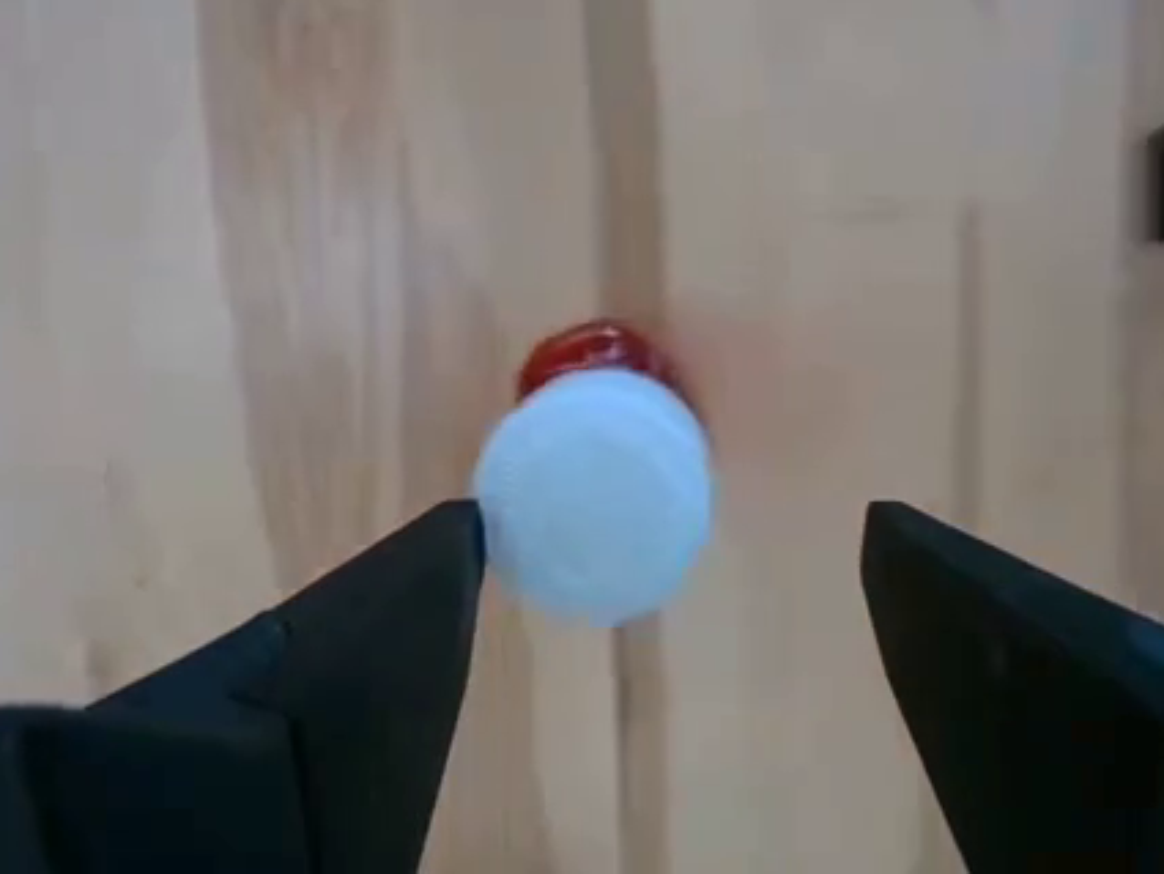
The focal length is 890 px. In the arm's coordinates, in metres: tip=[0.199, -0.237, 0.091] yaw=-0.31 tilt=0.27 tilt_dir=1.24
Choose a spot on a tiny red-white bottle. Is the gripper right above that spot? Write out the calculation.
Tiny red-white bottle: pixel (595, 480)
Going straight down, the gripper lands at: (676, 546)
Error right in the image ≈ -0.010 m
Error up in the image ≈ 0.009 m
Image right, in the arm's axes = (cos(yaw), sin(yaw)) = (cos(-0.31), sin(-0.31)) = (0.952, -0.305)
Image up, in the arm's axes = (-sin(yaw), cos(yaw)) = (0.305, 0.952)
Move = error right × image right + error up × image up = -0.010 × (0.952, -0.305) + 0.009 × (0.305, 0.952) = (-0.007, 0.012) m
Goal = tip + move = (0.199, -0.237) + (-0.007, 0.012) = (0.192, -0.225) m
Length of the move = √((-0.007)² + 0.012²) = 0.014 m
Lined up (within 0.02 m)? 0.014 < 0.02, so yes
